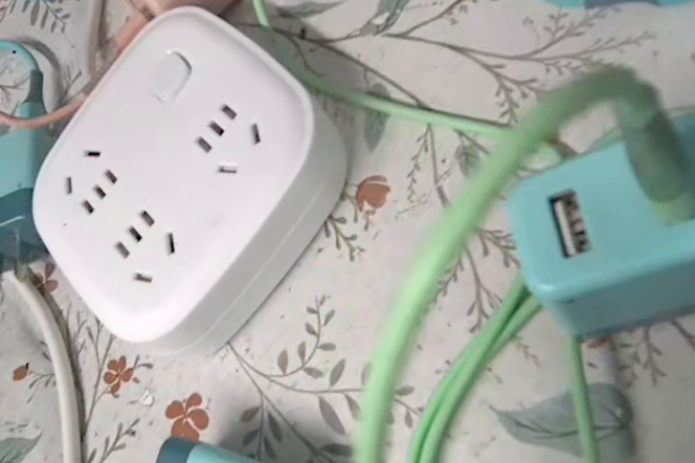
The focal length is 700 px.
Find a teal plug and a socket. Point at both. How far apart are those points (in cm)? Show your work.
Teal plug: at (628, 259), depth ≈ 13.0 cm
Socket: at (196, 162), depth ≈ 22.6 cm
Difference across the image ≈ 9.8 cm
Depth difference = 22.6 − 13.0 = 9.6 cm
Straight-line distance = √(difference across the image² + depth difference²) = √(9.8² + 9.6²) = 13.7 cm
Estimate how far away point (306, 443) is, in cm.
21.5
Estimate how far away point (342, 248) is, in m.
0.228
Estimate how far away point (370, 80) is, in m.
0.241
